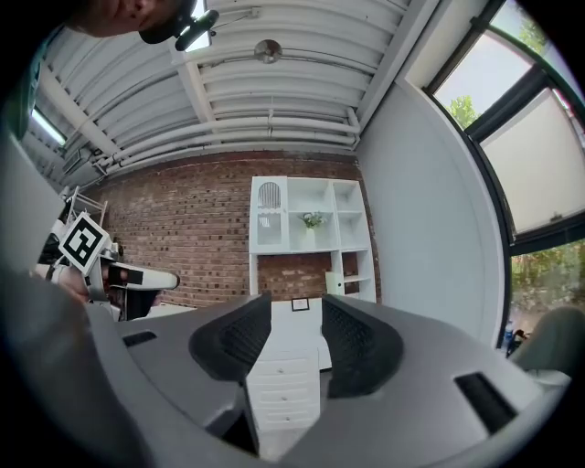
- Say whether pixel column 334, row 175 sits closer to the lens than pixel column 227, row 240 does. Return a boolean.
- False
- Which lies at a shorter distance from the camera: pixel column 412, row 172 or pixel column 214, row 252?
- Pixel column 412, row 172
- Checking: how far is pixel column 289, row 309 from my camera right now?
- 3.7 feet
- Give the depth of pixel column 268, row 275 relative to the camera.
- 4.2 feet
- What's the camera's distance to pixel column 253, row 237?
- 3.4 feet
